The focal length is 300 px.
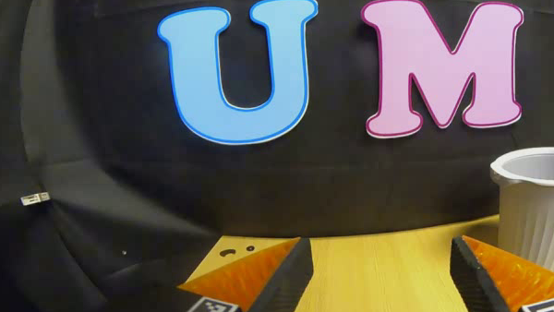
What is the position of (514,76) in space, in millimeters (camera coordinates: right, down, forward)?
(464, -170, 423)

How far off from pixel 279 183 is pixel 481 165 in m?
0.441

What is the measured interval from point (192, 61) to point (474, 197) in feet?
2.279

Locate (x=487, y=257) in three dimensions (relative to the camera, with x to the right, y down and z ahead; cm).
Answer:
(8.9, 5.8, 10.3)

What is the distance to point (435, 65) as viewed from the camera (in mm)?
454

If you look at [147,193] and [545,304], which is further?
[147,193]

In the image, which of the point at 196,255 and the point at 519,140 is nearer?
the point at 519,140

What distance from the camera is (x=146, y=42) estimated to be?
1.805 feet

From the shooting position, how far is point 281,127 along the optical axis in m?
0.560

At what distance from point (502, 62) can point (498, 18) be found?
105mm

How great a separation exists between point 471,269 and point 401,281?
50.3cm

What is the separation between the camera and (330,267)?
612mm

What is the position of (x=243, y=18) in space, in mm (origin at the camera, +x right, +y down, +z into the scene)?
(-79, -277, 494)

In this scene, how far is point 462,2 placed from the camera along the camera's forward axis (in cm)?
39.2

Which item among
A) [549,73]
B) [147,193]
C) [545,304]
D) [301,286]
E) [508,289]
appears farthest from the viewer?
[147,193]

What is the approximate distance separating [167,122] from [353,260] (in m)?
0.523

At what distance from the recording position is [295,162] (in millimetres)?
600

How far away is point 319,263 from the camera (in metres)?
0.628

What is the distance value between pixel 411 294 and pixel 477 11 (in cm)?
63.9

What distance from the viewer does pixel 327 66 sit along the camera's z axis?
0.506m

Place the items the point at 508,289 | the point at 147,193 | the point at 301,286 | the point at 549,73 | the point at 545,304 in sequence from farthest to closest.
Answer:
the point at 147,193
the point at 549,73
the point at 301,286
the point at 508,289
the point at 545,304

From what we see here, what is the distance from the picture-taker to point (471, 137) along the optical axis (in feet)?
1.652

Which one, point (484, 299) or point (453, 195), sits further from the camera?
point (453, 195)
